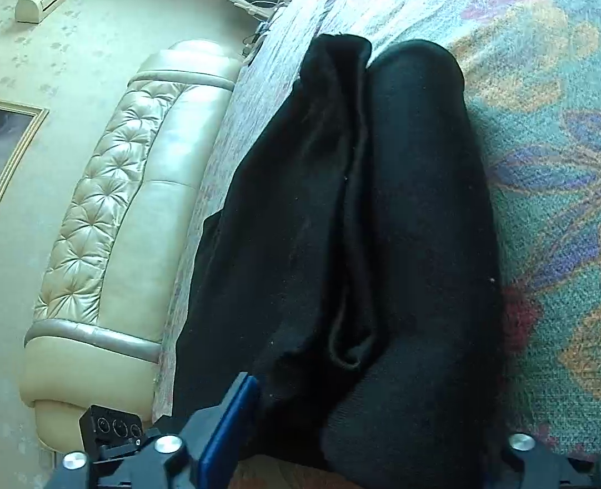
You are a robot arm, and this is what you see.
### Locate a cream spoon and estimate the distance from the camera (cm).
Not found.

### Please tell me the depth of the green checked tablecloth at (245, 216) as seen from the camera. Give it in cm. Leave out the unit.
No green checked tablecloth in view.

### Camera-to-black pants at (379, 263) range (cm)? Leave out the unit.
12

